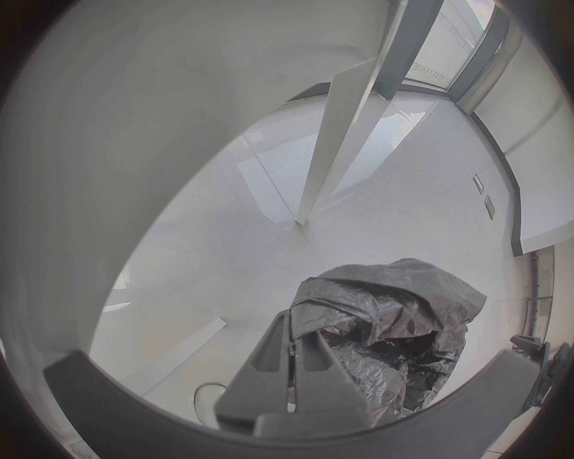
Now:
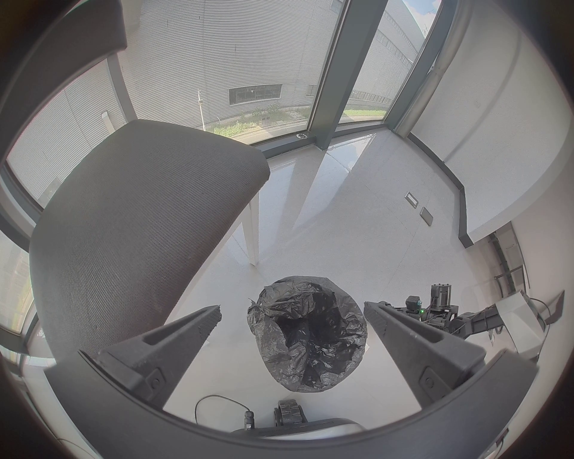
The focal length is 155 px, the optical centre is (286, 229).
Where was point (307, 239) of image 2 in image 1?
[372, 198]
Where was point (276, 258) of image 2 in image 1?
[330, 216]
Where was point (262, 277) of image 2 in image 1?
[308, 244]
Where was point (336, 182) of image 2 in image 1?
[404, 137]
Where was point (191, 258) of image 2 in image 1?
moved
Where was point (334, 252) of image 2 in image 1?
[402, 223]
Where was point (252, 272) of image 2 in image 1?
[293, 232]
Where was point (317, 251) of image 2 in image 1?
[382, 216]
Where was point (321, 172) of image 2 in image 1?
[387, 122]
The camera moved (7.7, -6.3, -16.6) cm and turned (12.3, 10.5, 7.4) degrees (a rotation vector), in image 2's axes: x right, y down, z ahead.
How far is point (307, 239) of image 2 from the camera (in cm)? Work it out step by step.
Same point in image 1: (372, 198)
Lens distortion: too large to triangulate
Depth: about 63.5 cm
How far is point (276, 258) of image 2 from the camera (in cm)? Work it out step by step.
Same point in image 1: (330, 216)
Lens distortion: small
With the camera's turn undone = (330, 216) rotated by (-12.3, -10.5, -7.4) degrees = (301, 246)
Parallax in x = 301 - 276 = 25 px
Pixels from centre = 301 - 286 = 15 px
Depth = (focal length * move right - pixels from centre * move ahead) / parallax = (155 * 7.7 - 15 * (-16.6)) / 25 = (1193.5 - (-249)) / 25 = 1442.5 / 25 = 57.7 cm
